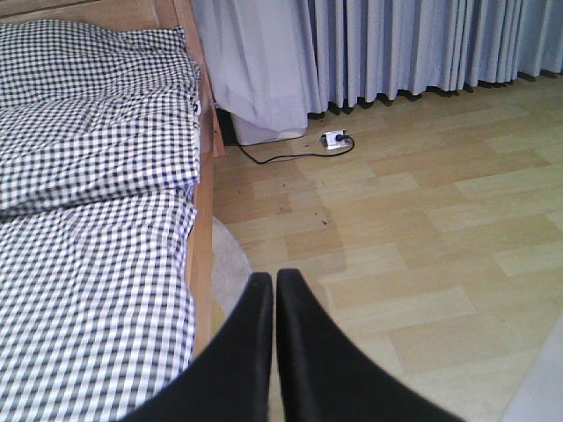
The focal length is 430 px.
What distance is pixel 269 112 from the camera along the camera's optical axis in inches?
78.04

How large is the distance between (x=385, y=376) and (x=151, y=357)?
634mm

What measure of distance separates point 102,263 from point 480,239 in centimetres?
115.1

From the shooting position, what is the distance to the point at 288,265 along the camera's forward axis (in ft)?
4.690

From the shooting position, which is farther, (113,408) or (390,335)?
(390,335)

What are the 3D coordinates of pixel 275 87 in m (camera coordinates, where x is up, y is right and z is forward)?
(0.469, 0.013, 1.957)

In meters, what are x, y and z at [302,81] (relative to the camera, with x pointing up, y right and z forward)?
(0.502, 0.133, 1.980)

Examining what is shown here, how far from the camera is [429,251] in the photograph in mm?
1401

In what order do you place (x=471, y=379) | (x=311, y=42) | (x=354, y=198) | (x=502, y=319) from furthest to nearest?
(x=311, y=42) > (x=354, y=198) > (x=502, y=319) > (x=471, y=379)

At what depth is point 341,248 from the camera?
1.461 m

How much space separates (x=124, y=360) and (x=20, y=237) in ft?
1.411

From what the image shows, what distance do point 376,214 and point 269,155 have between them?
0.636 metres

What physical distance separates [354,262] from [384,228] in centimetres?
19.8

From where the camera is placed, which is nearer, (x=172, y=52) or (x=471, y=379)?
(x=471, y=379)

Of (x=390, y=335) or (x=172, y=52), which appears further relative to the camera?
(x=172, y=52)

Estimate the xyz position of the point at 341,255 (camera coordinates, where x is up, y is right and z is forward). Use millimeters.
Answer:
(-208, 226, 1437)

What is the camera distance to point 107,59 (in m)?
1.549

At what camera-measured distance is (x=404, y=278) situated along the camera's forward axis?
132.5 cm

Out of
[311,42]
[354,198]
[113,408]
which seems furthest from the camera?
[311,42]

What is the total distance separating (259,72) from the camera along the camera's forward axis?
1903mm

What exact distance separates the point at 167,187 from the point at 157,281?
0.276m

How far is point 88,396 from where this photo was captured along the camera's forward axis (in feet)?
1.932

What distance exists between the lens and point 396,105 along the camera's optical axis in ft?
7.372
